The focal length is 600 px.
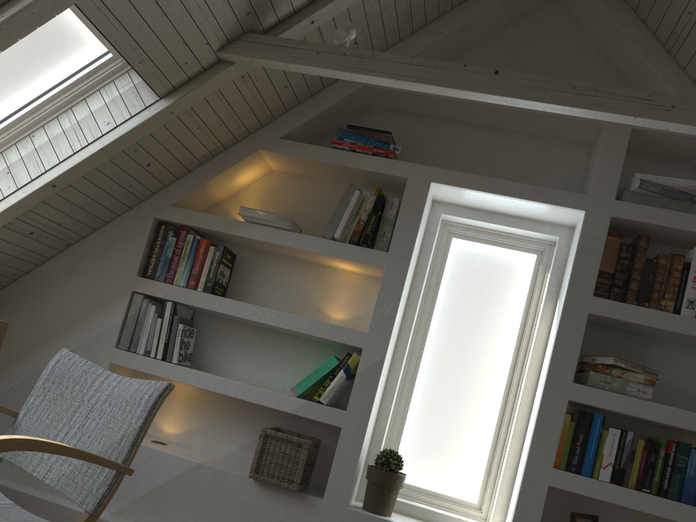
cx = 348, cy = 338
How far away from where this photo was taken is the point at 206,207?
2756 mm

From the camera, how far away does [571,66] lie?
257cm

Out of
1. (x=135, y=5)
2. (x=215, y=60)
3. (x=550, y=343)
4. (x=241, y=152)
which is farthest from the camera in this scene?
(x=241, y=152)

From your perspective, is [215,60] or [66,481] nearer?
[66,481]

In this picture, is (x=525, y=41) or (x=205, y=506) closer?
(x=205, y=506)

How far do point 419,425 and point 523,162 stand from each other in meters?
1.21

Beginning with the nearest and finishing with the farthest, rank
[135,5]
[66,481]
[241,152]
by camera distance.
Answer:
[66,481], [135,5], [241,152]

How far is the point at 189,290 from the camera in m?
2.51

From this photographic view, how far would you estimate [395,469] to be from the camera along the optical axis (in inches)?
91.4

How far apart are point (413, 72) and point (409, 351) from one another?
114cm

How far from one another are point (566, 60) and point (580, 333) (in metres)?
1.23

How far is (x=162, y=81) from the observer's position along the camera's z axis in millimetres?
2036

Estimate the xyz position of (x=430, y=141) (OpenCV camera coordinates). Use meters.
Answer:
(0.36, -0.87, 2.63)

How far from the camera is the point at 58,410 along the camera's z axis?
1607mm

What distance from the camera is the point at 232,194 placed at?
276 cm

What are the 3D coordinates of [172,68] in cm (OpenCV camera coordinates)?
(-59, -91, 201)

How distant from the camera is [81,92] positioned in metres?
2.14

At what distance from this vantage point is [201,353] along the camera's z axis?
2.68 m

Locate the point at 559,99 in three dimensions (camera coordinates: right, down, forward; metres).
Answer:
(0.64, -0.72, 1.81)

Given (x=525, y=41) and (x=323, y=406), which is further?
(x=525, y=41)

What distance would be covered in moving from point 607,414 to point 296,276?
4.63ft

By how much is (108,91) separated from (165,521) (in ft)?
5.40

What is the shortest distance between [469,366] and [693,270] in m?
0.93
